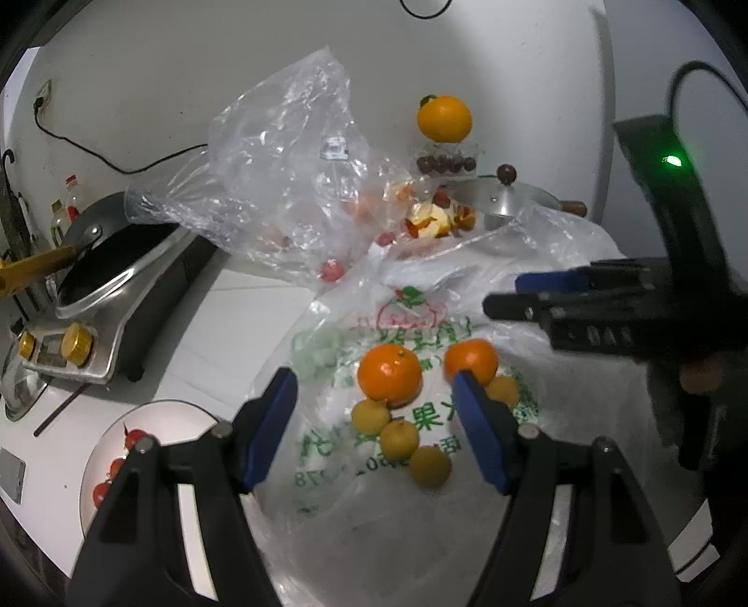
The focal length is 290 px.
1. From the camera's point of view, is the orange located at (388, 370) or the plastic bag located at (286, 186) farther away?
the plastic bag
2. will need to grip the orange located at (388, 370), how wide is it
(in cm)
4.5 centimeters
